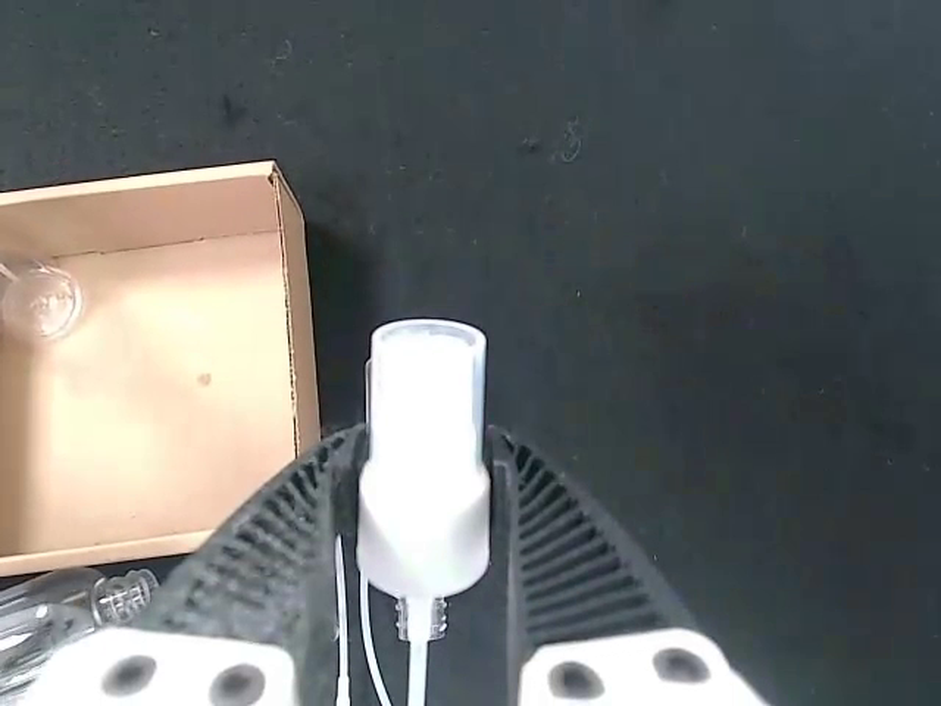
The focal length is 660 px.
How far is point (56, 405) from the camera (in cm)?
30.9
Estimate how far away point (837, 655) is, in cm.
27.1
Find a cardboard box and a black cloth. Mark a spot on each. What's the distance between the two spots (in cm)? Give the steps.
Cardboard box: pixel (149, 419), depth ≈ 30.5 cm
Black cloth: pixel (674, 197), depth ≈ 31.9 cm
Gap in the image plane ≈ 26.6 cm
Depth gap = 31.9 - 30.5 = 1.4 cm
Straight-line distance = √(gap in the image plane² + depth gap²) = √(26.6² + 1.4²) = 26.6 cm
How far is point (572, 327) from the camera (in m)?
0.307
